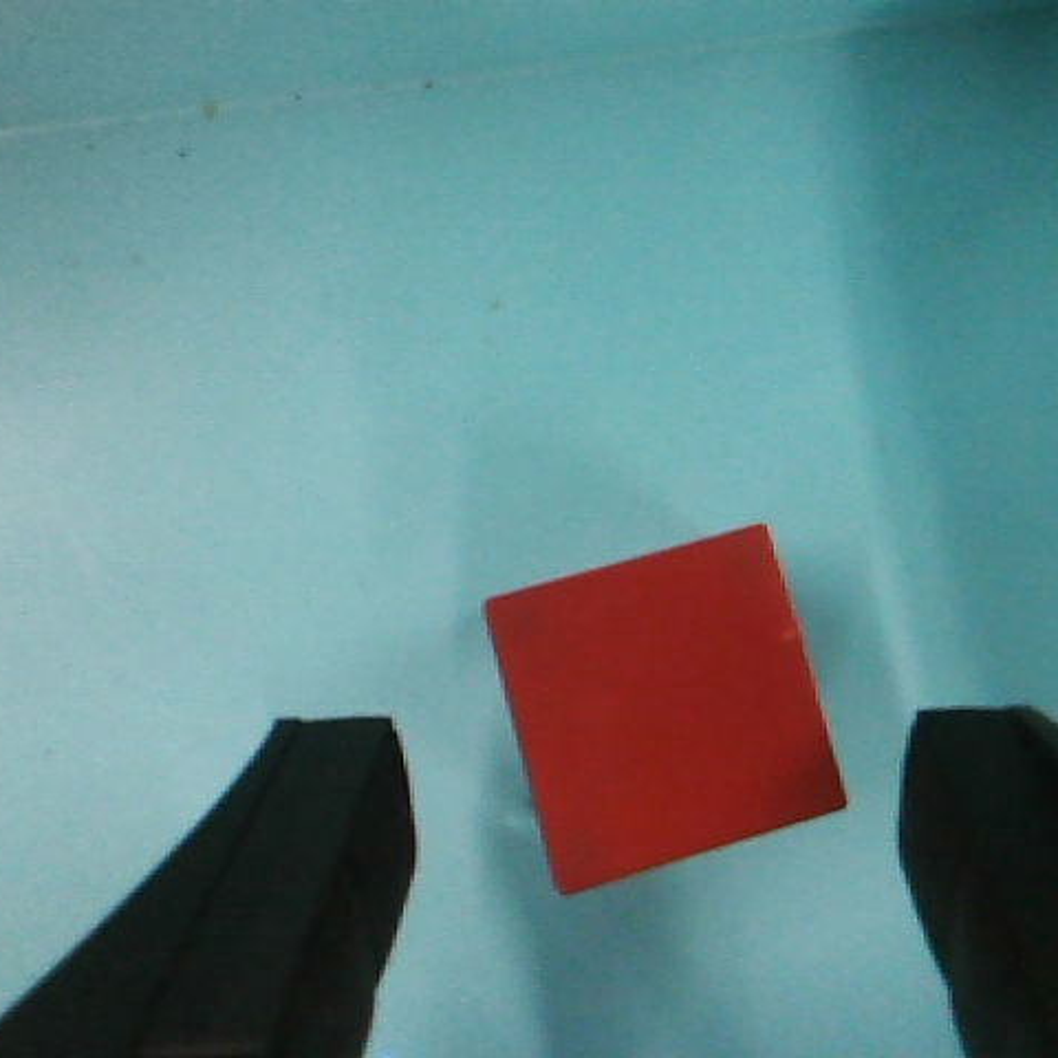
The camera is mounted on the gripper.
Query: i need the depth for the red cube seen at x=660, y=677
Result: 5.2 inches
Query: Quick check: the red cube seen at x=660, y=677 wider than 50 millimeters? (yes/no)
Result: no
